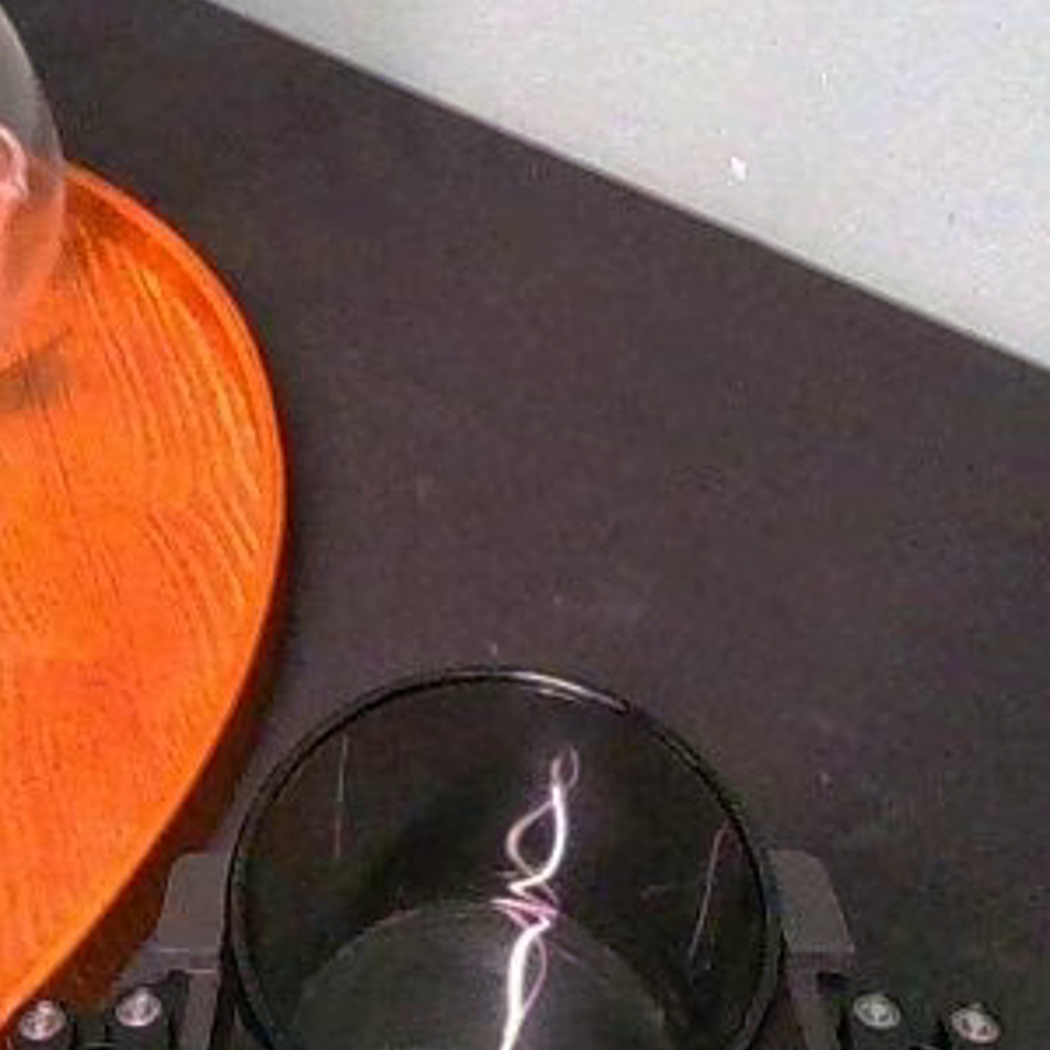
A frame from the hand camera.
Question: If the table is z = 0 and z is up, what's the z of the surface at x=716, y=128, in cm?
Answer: 2.1

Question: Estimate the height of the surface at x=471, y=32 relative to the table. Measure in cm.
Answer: 2.1

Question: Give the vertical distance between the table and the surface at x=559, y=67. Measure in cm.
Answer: 2.1

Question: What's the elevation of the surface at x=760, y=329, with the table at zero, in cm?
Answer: 0.0

